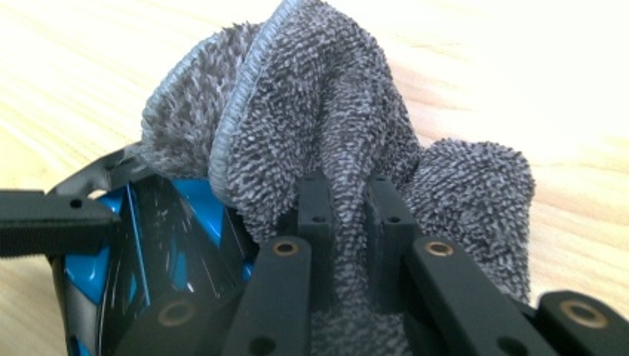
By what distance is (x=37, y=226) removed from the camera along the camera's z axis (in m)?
0.084

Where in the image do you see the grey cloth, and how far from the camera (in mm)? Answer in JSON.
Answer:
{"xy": [334, 125], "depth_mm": 84}

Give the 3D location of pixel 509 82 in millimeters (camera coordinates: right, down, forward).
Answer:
(92, -45, 151)

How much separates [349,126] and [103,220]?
0.077 m

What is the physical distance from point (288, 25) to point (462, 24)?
12.8 cm

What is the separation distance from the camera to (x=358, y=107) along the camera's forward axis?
0.084m

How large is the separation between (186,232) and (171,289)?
24 mm

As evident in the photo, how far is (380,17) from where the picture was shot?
17.5 centimetres

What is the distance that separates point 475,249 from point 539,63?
0.123m

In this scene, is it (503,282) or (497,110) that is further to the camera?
(497,110)

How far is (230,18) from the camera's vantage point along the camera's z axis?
7.26 inches

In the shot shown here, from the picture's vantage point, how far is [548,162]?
133 mm

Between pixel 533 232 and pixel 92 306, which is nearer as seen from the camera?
pixel 92 306

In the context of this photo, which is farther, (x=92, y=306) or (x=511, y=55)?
(x=511, y=55)

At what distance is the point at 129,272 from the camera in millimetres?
96

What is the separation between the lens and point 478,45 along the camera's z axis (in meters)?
0.162

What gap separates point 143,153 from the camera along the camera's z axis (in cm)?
8.2

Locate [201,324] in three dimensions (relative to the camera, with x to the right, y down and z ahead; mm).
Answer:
(-18, 23, 51)
